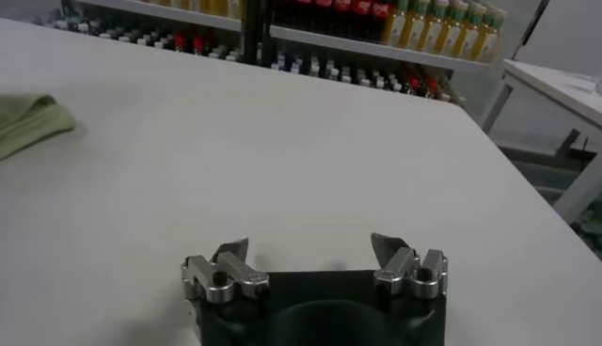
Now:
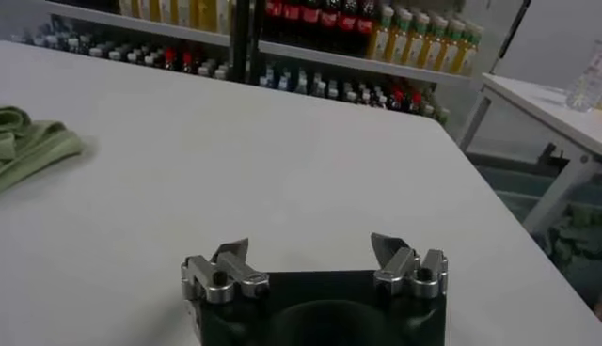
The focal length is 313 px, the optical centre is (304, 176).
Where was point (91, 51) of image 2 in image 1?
[101, 36]
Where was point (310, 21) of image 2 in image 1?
[324, 4]
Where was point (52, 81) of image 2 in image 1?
[58, 61]
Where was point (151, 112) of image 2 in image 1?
[161, 93]
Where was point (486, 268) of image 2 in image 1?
[523, 262]
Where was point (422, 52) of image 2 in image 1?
[440, 37]
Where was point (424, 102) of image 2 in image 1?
[440, 90]
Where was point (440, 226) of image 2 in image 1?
[470, 216]
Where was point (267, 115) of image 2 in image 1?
[281, 97]
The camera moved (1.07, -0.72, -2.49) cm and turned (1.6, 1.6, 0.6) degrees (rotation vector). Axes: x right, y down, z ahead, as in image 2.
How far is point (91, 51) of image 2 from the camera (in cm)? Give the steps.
Match in image 1: (101, 36)
Lens distortion: small
Without the rotation = (101, 36) rotated by (-1.6, -1.6, -0.6) degrees = (89, 46)
Parallax in y = 46 − 51 = -5 px, too small to triangulate
Estimated depth ≈ 124.2 cm
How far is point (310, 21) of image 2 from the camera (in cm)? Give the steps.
Match in image 1: (324, 4)
Lens distortion: small
Without the rotation = (324, 4) rotated by (-1.6, -1.6, -0.6) degrees = (313, 15)
Parallax in y = 15 − 21 = -6 px, too small to triangulate
Estimated depth ≈ 119.4 cm
